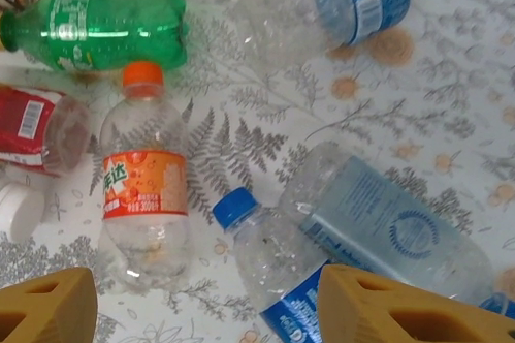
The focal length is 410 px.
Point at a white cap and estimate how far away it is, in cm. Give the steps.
Pixel: (13, 217)
Edge pixels: (5, 238), (26, 186)
Span in the image = sqrt((26 - 5)^2 + (238 - 186)^2) = 56 px
Actual span ≈ 3.5 cm
Distance from the camera = focal length * actual span / span in the image = 410 * 3.5 / 56 = 25.6 cm
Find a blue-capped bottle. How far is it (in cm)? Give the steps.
Pixel: (280, 262)
Edge pixels: (250, 298), (318, 249)
Span in the image = sqrt((318 - 250)^2 + (298 - 249)^2) = 84 px
Actual span ≈ 5.2 cm
Distance from the camera = focal length * actual span / span in the image = 410 * 5.2 / 84 = 25.4 cm
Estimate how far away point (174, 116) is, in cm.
29.6
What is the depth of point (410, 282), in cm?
23.6
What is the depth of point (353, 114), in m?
0.323
